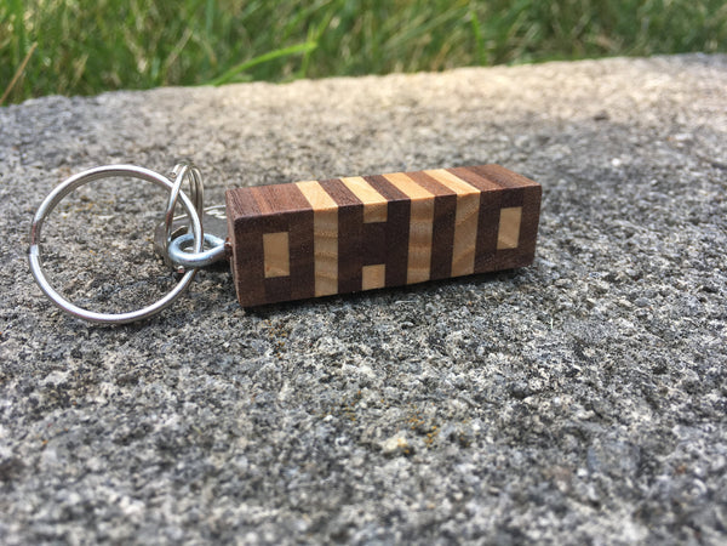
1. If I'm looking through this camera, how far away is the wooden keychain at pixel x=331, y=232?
Looks like 162mm.
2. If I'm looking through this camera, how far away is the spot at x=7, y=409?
Looks like 144mm.
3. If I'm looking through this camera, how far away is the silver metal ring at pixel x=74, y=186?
Looks like 159mm.
